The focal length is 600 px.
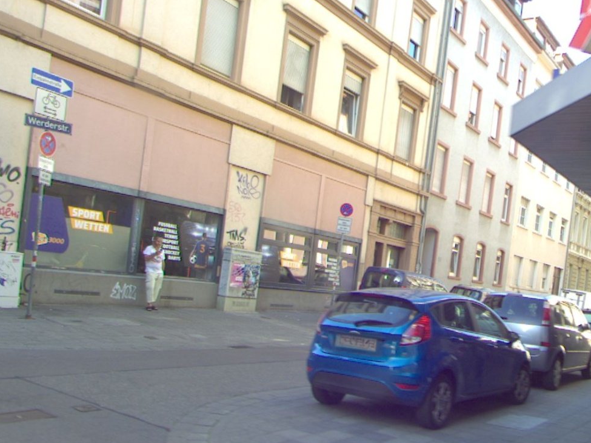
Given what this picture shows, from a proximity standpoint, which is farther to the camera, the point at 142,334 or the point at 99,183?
the point at 99,183

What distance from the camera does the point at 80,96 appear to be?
13.9 metres

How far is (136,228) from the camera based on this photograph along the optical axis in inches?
590

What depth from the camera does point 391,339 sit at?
6079 mm

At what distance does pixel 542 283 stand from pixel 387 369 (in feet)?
114

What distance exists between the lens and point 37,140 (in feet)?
36.3

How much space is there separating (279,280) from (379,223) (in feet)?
19.9

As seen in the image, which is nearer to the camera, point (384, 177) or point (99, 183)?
point (99, 183)

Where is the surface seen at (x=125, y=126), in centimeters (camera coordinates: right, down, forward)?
(-369, -199, 1467)

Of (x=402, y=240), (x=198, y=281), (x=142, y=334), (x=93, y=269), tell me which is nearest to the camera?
(x=142, y=334)

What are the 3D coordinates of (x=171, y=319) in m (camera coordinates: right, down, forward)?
(-2.70, 2.12, 13.95)

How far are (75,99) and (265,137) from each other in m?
5.34

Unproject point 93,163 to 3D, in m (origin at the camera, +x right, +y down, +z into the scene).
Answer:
(-4.24, -1.15, 14.14)

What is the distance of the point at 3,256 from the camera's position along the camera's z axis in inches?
492

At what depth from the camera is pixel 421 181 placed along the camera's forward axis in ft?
79.9

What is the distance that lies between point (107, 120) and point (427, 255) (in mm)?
15695

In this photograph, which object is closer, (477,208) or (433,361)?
(433,361)

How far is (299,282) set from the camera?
19809 millimetres

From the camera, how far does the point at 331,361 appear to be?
6.41m

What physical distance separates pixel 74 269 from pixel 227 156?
4855 mm

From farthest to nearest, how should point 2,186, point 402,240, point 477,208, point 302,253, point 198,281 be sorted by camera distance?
point 477,208, point 402,240, point 302,253, point 198,281, point 2,186

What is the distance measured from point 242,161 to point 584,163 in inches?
459

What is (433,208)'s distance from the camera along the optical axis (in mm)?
25280
